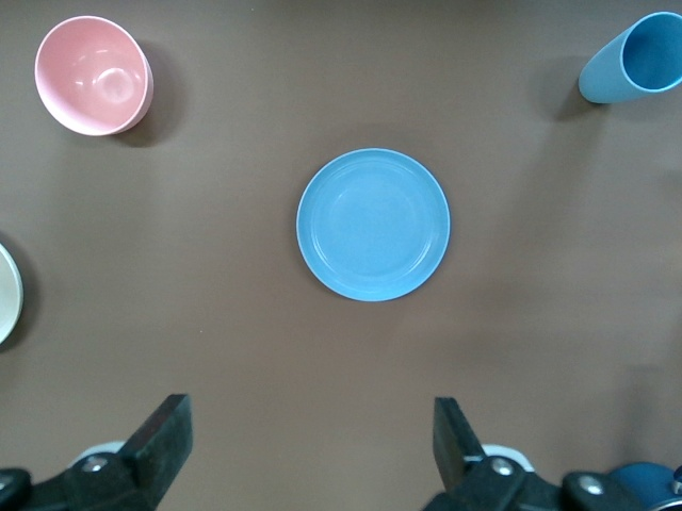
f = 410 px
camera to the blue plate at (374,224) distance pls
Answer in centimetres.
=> 55.1 centimetres
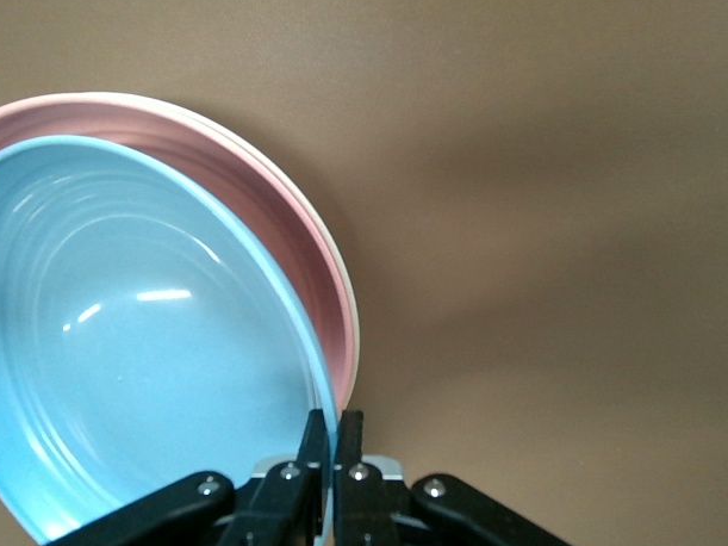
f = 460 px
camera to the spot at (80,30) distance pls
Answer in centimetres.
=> 18.9 centimetres
